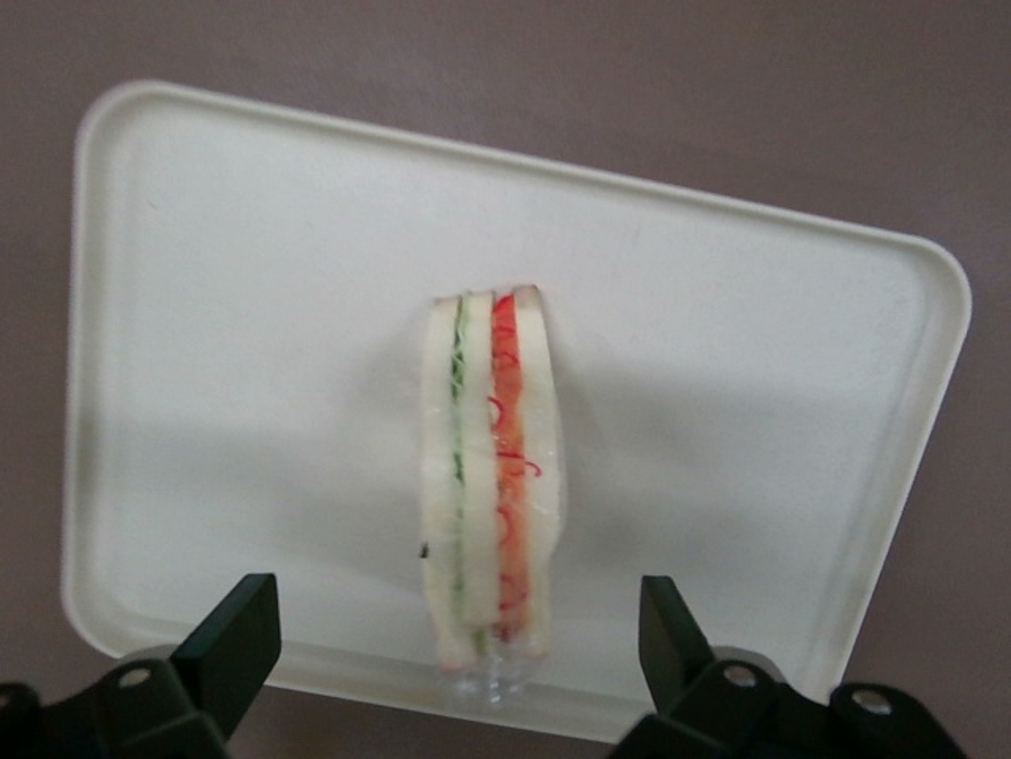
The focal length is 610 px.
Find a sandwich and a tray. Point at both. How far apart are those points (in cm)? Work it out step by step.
Sandwich: pixel (493, 476), depth ~ 22.3 cm
Tray: pixel (239, 317), depth ~ 27.3 cm
Gap in the image plane ~ 13.1 cm
Depth gap = 27.3 - 22.3 = 5.0 cm
Straight-line distance = sqrt(gap in the image plane**2 + depth gap**2) = sqrt(13.1**2 + 5.0**2) = 14.0 cm
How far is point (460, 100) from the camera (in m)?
0.253
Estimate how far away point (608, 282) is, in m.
0.268
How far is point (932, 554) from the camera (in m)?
0.295
